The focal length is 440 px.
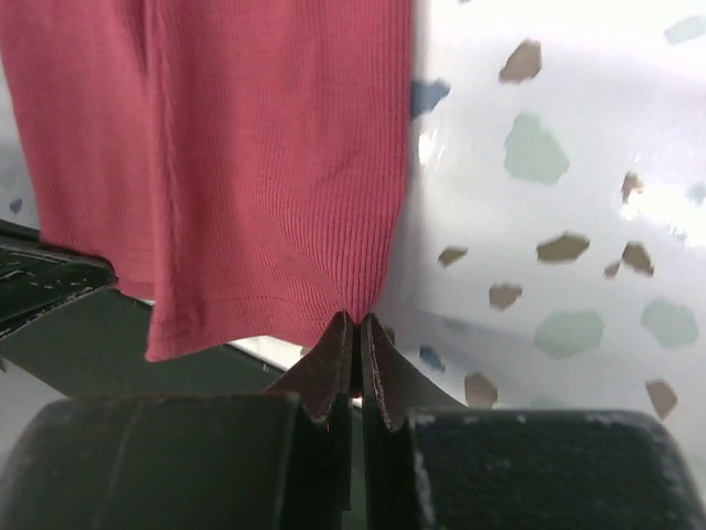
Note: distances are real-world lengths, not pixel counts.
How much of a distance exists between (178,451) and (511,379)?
0.135m

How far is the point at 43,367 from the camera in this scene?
0.299 m

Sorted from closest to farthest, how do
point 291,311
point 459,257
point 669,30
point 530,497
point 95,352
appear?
1. point 530,497
2. point 669,30
3. point 459,257
4. point 291,311
5. point 95,352

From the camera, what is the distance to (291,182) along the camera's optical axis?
0.476 ft

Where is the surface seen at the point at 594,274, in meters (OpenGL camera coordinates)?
(0.066, -0.001, -0.123)

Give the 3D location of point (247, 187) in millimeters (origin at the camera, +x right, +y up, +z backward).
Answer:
(-41, 30, -155)

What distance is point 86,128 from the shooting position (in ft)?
0.592

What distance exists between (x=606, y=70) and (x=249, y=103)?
107mm

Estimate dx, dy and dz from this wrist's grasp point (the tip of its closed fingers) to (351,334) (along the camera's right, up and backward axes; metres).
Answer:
(-0.002, 0.000, 0.027)

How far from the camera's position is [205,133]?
15.3 centimetres

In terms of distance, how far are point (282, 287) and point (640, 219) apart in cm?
11.6

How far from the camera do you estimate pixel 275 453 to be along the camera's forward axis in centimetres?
3.1

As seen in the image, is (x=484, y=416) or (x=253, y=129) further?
(x=253, y=129)

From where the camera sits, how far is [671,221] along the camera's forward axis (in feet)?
0.358

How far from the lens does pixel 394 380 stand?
0.088 metres

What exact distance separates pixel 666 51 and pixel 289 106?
0.102 m

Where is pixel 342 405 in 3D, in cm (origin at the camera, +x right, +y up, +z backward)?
(-0.3, -2.3, -7.3)

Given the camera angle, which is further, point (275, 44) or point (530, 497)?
point (275, 44)

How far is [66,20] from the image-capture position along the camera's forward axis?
164 mm

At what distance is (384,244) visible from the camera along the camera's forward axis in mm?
140

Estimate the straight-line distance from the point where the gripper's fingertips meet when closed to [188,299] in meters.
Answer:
0.070

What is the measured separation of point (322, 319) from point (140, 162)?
9.8cm

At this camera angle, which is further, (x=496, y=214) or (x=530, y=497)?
(x=496, y=214)

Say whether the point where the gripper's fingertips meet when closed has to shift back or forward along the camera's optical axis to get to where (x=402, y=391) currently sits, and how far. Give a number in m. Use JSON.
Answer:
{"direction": "back", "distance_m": 0.068}

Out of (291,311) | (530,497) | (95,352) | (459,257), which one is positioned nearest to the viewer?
(530,497)

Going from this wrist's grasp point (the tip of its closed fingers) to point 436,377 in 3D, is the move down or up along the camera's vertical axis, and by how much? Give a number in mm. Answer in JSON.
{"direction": "down", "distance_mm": 21}

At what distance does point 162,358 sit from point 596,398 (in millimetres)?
157
